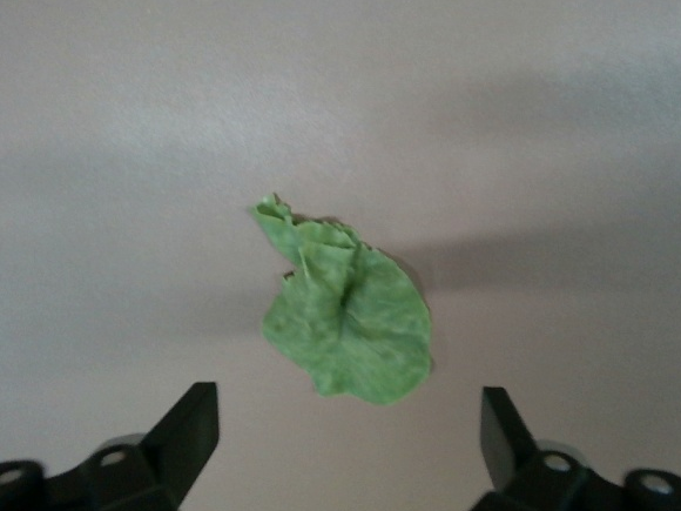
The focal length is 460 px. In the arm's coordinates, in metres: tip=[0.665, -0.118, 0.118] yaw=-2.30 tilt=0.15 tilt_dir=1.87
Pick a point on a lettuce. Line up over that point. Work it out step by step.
Lettuce: at (345, 316)
Where the gripper would land: (376, 299)
Offset right in the image ~ -0.020 m
Offset up in the image ~ -0.011 m
Image right, in the arm's axes = (cos(yaw), sin(yaw)) = (cos(-2.30), sin(-2.30)) = (-0.666, -0.746)
Image up, in the arm's axes = (-sin(yaw), cos(yaw)) = (0.746, -0.666)
Move = offset right * image right + offset up * image up = -0.020 * (-0.666, -0.746) + (-0.011) * (0.746, -0.666) = (0.005, 0.022) m
New position = tip + move = (0.665, -0.118) + (0.005, 0.022) = (0.670, -0.096) m
Length of the move = sqrt(0.005**2 + 0.022**2) = 0.023 m
Lined up already (within 0.02 m)? 0.023 >= 0.02, so no
